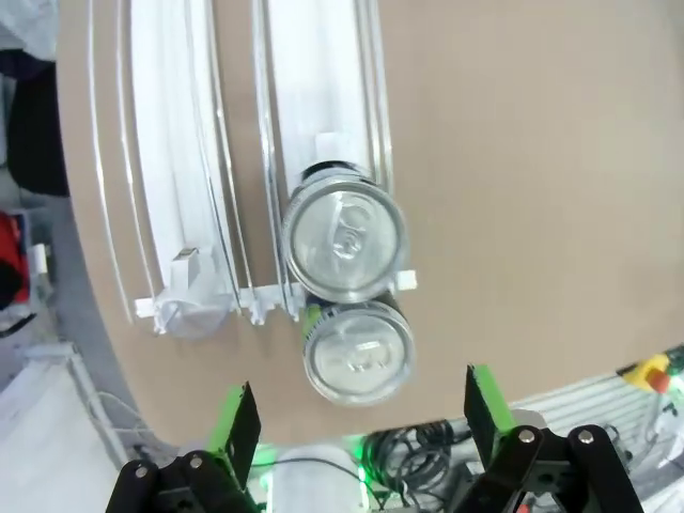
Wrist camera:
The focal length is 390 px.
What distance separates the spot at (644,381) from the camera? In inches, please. 20.3
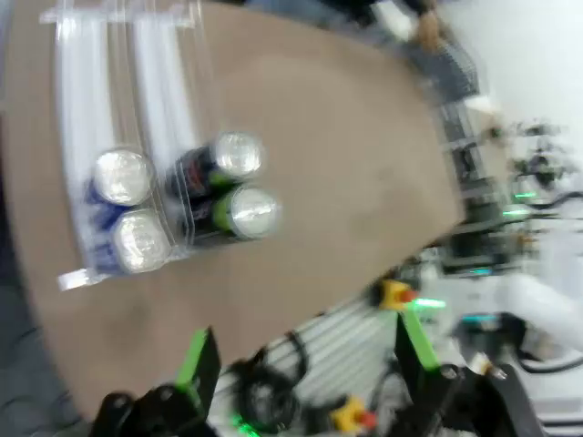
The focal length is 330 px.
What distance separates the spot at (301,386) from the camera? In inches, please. 26.0
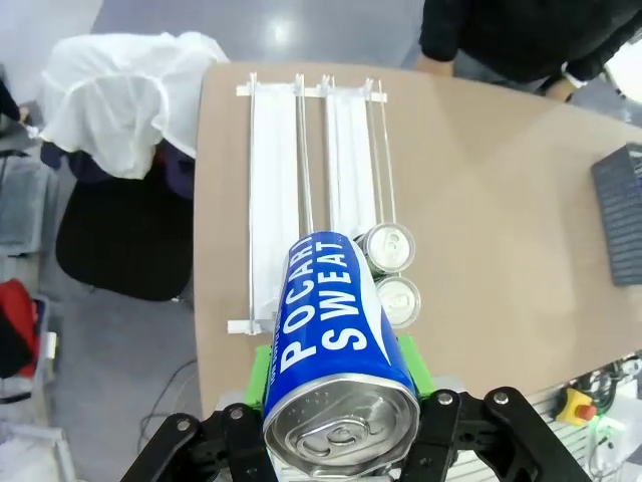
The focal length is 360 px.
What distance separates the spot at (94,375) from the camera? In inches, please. 47.1
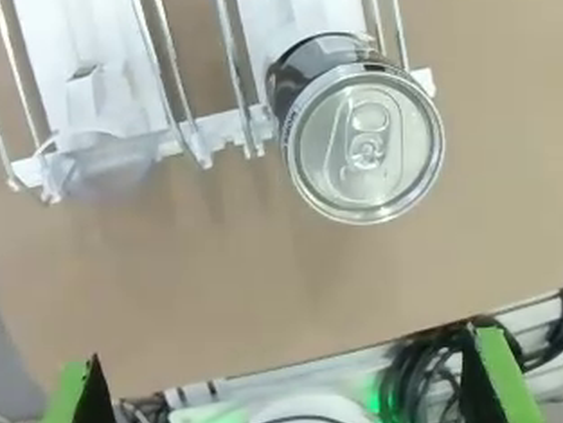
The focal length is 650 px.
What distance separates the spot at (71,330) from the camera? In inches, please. 15.9
